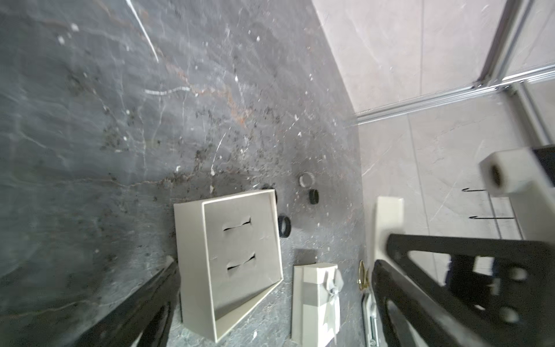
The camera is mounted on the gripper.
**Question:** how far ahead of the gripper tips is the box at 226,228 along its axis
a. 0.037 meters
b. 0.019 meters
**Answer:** a

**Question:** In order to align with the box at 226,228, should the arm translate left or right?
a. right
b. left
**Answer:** b

